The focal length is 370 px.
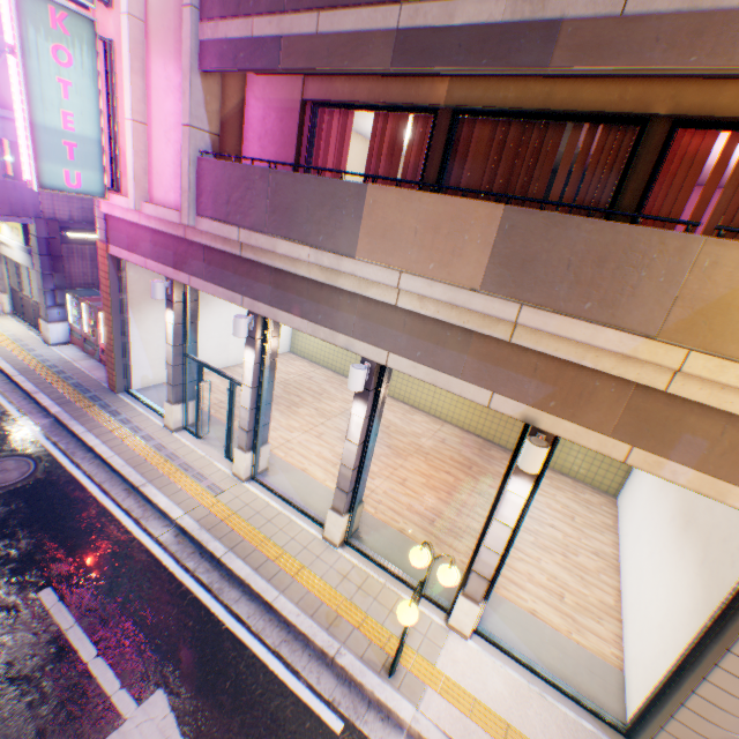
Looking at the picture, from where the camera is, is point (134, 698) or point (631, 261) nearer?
point (631, 261)

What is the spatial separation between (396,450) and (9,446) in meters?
9.92

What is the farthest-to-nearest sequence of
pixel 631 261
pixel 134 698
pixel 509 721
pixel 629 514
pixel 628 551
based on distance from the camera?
1. pixel 629 514
2. pixel 628 551
3. pixel 509 721
4. pixel 134 698
5. pixel 631 261

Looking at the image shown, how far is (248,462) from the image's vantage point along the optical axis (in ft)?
29.2

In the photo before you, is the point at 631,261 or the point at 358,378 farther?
the point at 358,378

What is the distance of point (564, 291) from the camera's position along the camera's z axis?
4379 mm

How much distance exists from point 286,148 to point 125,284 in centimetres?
639

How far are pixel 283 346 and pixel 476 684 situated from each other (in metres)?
14.1

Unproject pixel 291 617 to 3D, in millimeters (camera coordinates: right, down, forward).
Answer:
(-1326, 4213, 6285)

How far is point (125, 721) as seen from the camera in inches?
191

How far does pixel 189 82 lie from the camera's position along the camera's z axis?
260 inches

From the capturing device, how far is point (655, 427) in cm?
438

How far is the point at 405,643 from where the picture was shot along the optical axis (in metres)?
6.25

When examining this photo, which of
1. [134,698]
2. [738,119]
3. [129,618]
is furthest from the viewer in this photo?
[129,618]

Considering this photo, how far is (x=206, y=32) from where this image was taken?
6.35 meters

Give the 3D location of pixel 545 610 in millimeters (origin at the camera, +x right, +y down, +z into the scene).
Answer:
(3517, 4808, 7379)

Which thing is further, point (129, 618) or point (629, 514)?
point (629, 514)

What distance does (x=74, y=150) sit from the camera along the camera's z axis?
791cm

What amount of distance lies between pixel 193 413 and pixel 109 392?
126 inches

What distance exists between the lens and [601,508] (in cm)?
1088

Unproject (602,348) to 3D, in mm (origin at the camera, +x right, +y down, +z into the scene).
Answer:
(2711, -249, 4305)

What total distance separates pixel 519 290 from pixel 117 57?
9897mm

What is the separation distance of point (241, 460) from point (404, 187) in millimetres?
6957
